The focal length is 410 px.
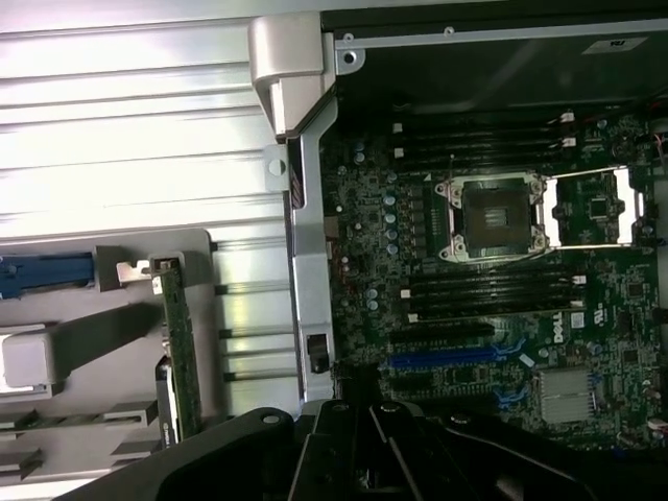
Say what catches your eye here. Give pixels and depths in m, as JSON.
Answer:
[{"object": "gpu", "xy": [182, 350], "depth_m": 0.311}]

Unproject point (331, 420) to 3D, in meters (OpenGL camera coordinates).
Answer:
(0.000, -0.041, -0.103)

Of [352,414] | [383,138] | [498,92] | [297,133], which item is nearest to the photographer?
[352,414]

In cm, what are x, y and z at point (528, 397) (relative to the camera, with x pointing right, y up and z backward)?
(17.3, -12.5, -35.9)

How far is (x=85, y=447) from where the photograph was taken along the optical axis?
1.205ft

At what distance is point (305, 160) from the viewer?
0.22 metres

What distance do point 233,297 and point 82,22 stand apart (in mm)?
281

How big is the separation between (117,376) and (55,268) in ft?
0.43

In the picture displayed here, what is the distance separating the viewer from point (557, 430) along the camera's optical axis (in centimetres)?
36.1

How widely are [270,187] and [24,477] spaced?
32.6 centimetres

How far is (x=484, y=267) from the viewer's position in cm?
35.5

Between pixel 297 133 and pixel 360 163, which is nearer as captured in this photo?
pixel 297 133

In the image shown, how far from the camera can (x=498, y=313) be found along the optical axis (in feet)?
1.15

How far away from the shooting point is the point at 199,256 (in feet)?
1.20

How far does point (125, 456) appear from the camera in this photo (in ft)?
1.13

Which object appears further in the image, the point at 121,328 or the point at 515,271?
the point at 515,271

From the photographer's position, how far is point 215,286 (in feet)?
1.22

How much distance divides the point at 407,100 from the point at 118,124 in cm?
25.5
